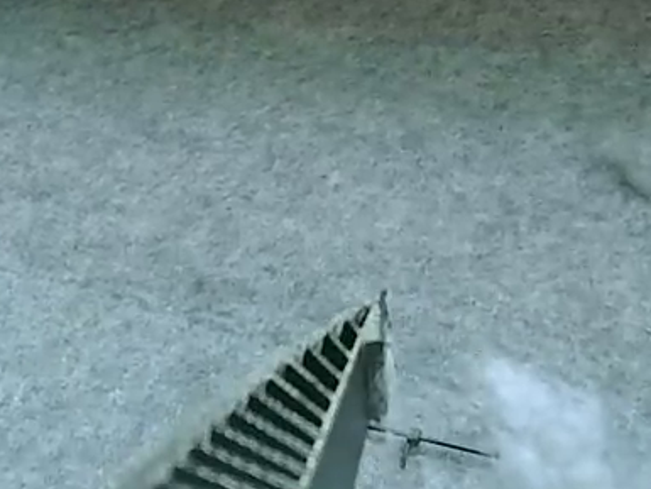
In this image, the depth of the spot at pixel (134, 61) is roughly 16.5 inches.
In this image, the depth of the spot at pixel (384, 66) is roughly 14.7 inches.
In this image, the depth of the spot at pixel (122, 163) is roughly 14.8 inches.
In this image, the depth of the spot at pixel (227, 425) is roughly 4.0 inches.
In this image, the depth of the spot at pixel (487, 117) is roughly 13.3 inches.
In this image, the depth of the spot at pixel (550, 283) is roughly 11.1 inches.
In camera coordinates, the spot at pixel (519, 330) has a depth of 10.8 inches.
A straight line from the spot at pixel (122, 163) to the spot at pixel (227, 425) would be 11.6 inches long.
